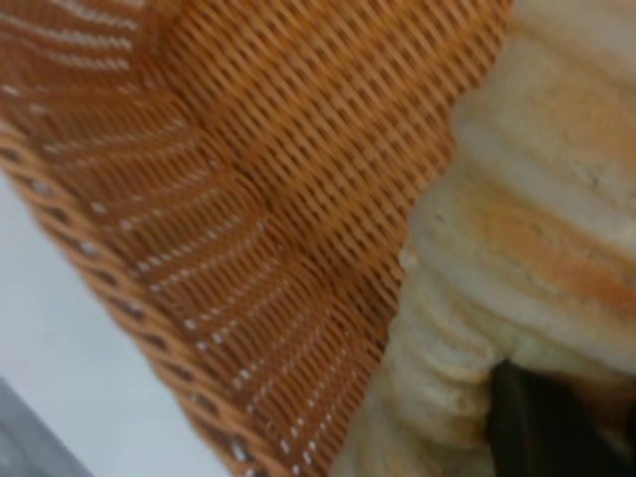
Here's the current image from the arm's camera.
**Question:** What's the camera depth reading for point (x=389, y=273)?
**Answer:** ~25.8 cm

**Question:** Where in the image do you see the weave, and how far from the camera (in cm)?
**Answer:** (x=248, y=178), 26.8 cm

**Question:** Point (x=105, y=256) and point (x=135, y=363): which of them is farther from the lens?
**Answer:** Point (x=135, y=363)

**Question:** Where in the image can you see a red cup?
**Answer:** I can't tell, because I don't see any red cup.

